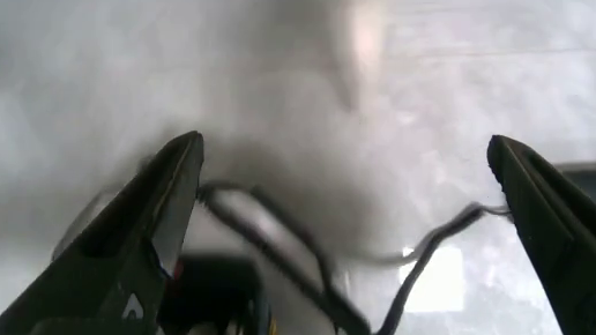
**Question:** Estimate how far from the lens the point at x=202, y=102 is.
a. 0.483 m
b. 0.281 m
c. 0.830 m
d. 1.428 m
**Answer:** c. 0.830 m

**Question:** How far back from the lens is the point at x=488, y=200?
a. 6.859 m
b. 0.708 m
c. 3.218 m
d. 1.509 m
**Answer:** b. 0.708 m

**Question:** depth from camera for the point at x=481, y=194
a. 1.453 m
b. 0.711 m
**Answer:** b. 0.711 m

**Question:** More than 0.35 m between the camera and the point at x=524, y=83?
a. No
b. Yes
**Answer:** b. Yes

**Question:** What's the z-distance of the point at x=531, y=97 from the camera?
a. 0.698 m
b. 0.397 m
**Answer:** a. 0.698 m

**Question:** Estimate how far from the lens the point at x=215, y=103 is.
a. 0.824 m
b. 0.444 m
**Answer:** a. 0.824 m

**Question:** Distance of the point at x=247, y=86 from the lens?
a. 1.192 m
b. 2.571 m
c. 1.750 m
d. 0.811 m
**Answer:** d. 0.811 m

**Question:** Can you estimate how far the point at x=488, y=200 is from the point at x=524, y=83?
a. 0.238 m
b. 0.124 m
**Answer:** a. 0.238 m

